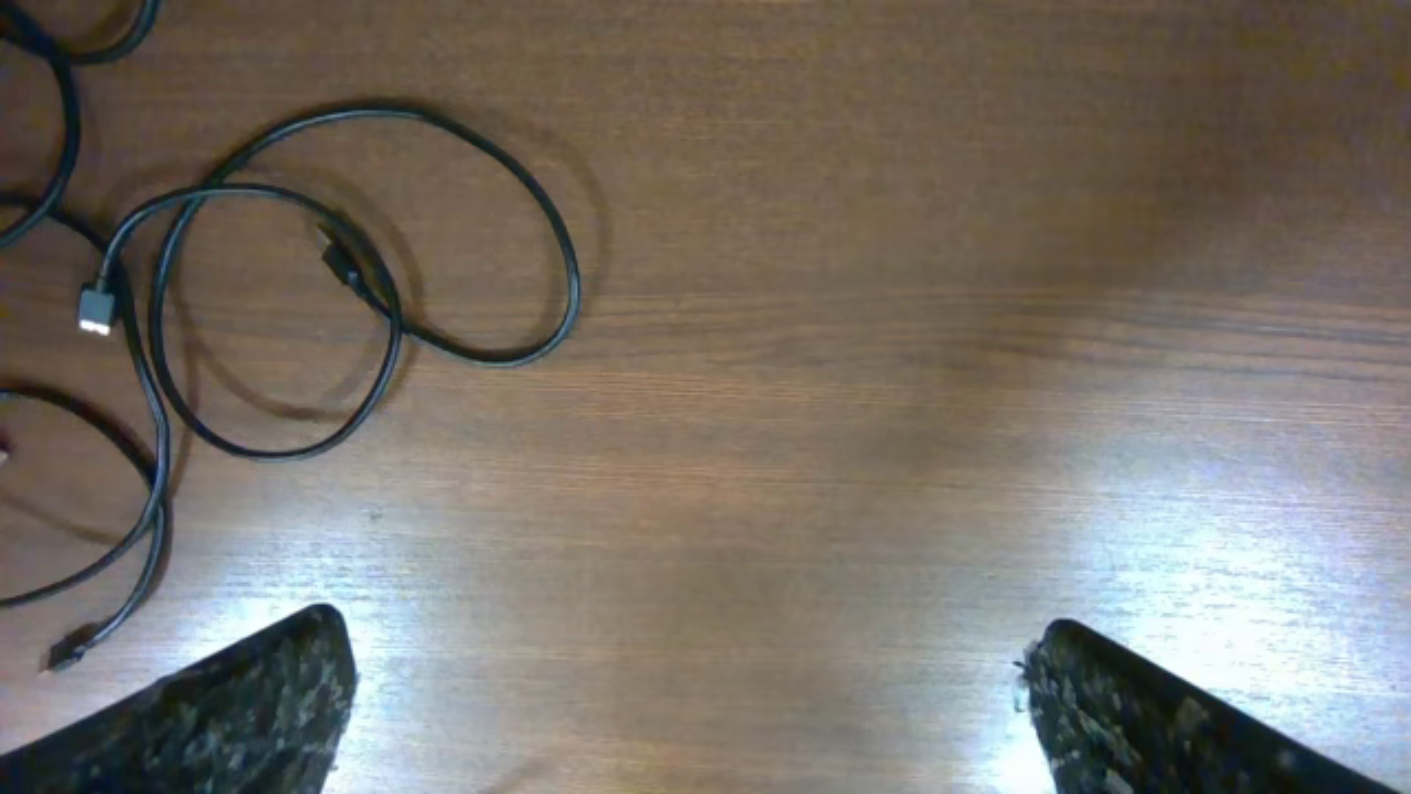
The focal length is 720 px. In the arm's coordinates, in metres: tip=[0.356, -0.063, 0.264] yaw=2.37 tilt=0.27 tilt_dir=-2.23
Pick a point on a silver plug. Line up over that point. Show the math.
Silver plug: at (95, 305)
Where the gripper would land: (720, 363)
Error right in the picture: about -0.317 m
Error up in the picture: about 0.025 m
Picture right, in the arm's axes = (cos(yaw), sin(yaw)) = (cos(2.37), sin(2.37)) = (-0.717, 0.697)
Picture up, in the arm's axes = (-sin(yaw), cos(yaw)) = (-0.697, -0.717)
Move = error right * picture right + error up * picture up = -0.317 * (-0.717, 0.697) + 0.025 * (-0.697, -0.717) = (0.210, -0.239) m
Goal = tip + move = (0.356, -0.063) + (0.210, -0.239) = (0.566, -0.302) m
Length of the move = sqrt(0.210^2 + (-0.239)^2) = 0.318 m
Already lined up (within 0.02 m)? 0.318 >= 0.02, so no
